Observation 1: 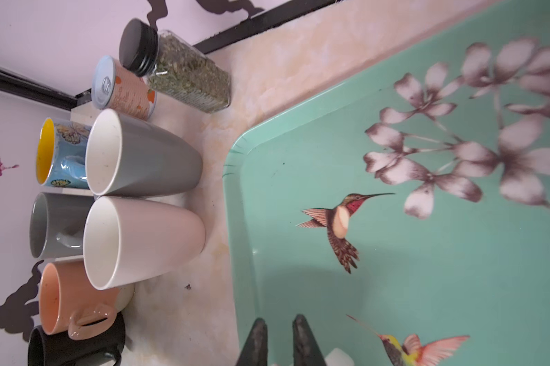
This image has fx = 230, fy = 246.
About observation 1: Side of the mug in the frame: left.
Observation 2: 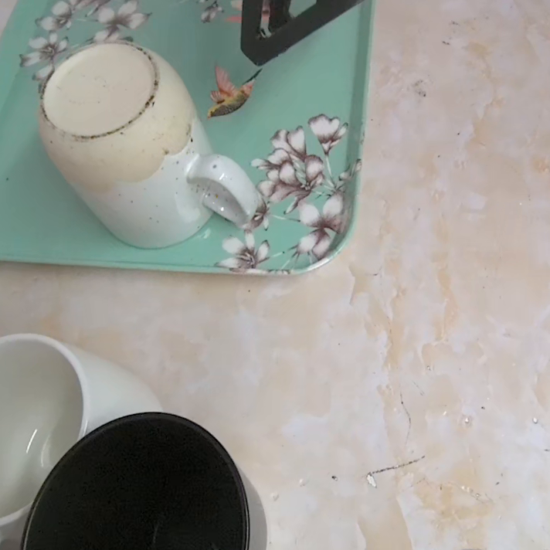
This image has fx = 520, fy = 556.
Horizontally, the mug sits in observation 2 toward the left.
